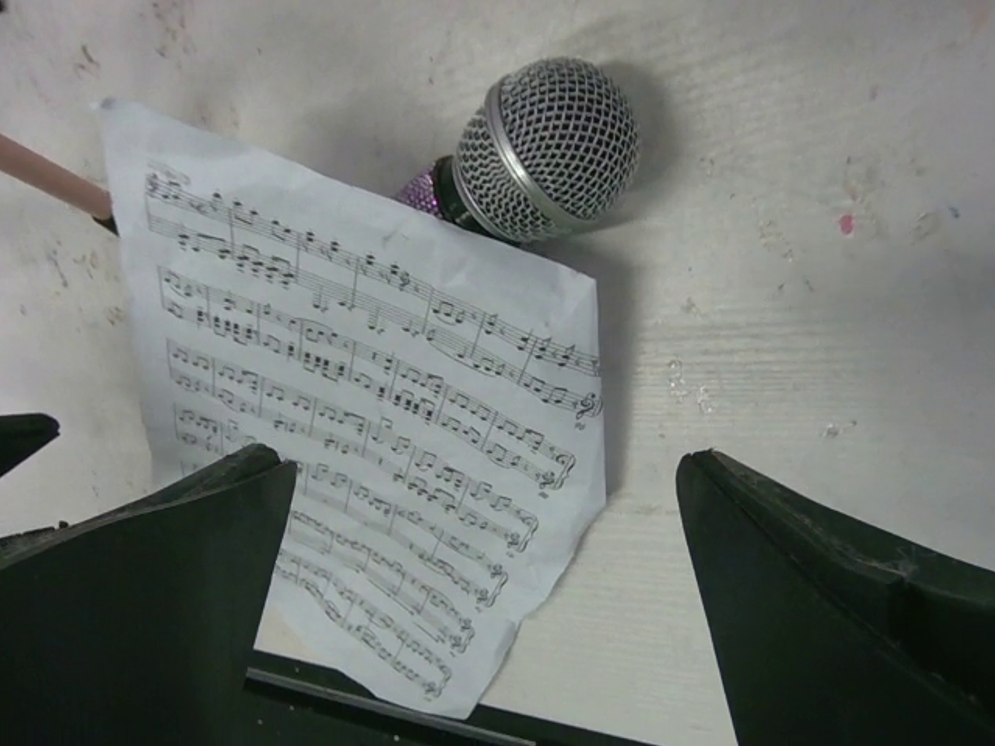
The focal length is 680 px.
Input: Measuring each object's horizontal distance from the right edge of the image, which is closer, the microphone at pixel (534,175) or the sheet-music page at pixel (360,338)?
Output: the microphone
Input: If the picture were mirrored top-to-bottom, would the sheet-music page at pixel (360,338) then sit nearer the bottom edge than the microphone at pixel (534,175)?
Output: no
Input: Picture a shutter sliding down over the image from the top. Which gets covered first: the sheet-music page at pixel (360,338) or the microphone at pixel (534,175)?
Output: the microphone
